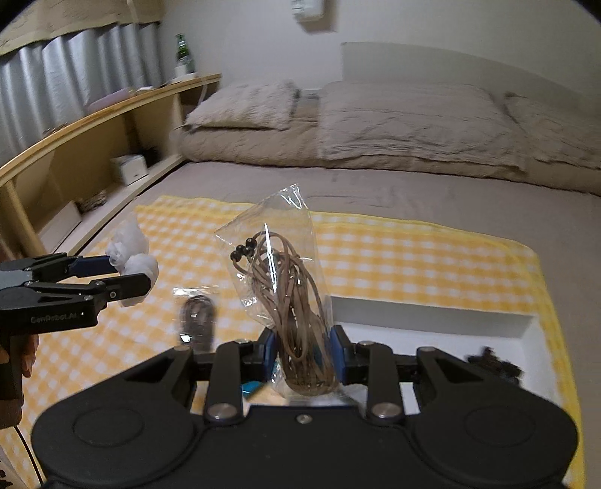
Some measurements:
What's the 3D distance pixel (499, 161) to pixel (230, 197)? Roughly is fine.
830 millimetres
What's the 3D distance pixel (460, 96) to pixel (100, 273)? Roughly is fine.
1121 millimetres
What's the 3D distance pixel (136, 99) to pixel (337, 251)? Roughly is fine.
771 millimetres
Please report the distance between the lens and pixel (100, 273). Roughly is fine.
205 millimetres
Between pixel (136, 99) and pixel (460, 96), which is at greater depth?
pixel (460, 96)
